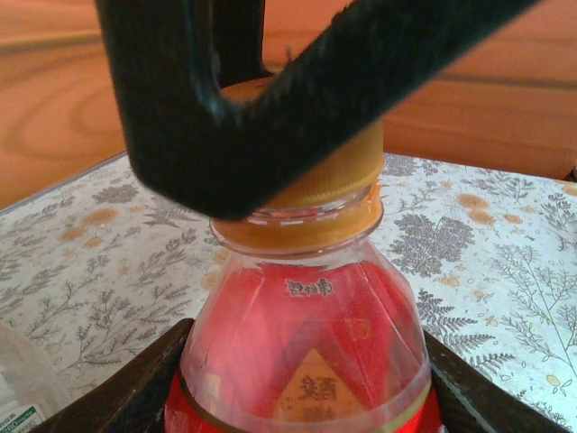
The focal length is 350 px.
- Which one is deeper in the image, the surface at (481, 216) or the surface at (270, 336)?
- the surface at (481, 216)
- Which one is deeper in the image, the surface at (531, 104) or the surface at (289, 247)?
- the surface at (531, 104)
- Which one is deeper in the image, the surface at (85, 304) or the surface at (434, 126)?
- the surface at (434, 126)
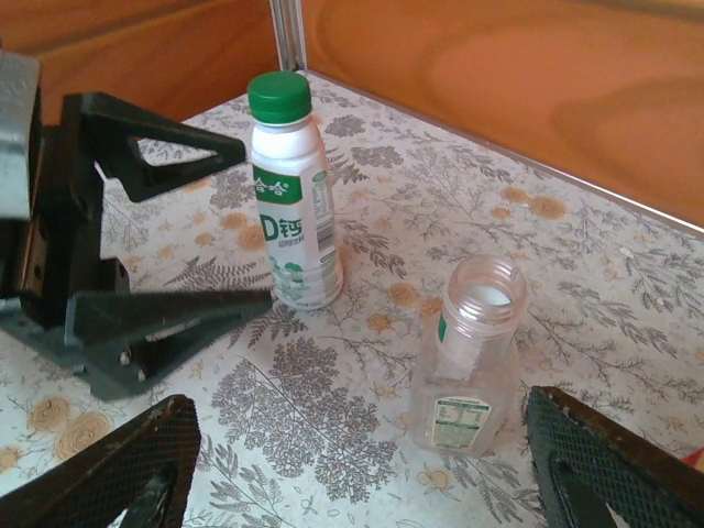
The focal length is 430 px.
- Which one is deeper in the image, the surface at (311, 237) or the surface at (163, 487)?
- the surface at (311, 237)
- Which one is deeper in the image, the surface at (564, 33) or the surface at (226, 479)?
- the surface at (564, 33)
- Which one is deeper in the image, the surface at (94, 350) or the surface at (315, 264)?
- the surface at (315, 264)
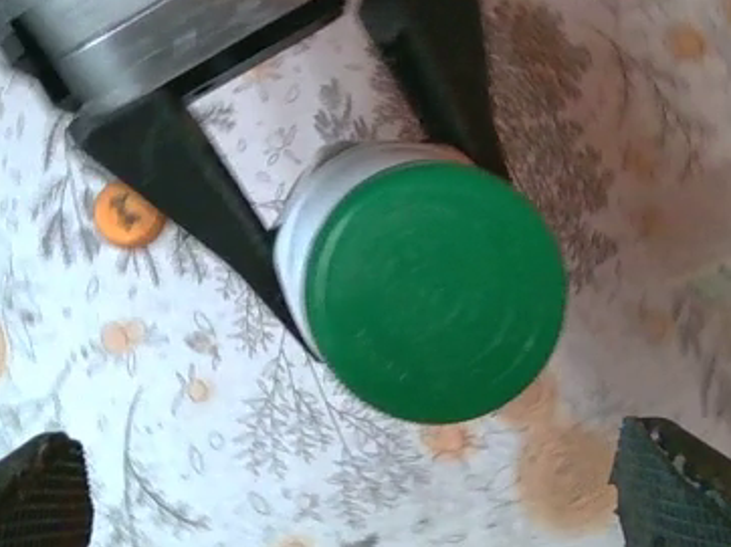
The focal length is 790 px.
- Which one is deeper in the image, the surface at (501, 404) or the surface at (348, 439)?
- the surface at (348, 439)
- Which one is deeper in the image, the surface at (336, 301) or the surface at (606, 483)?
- the surface at (606, 483)
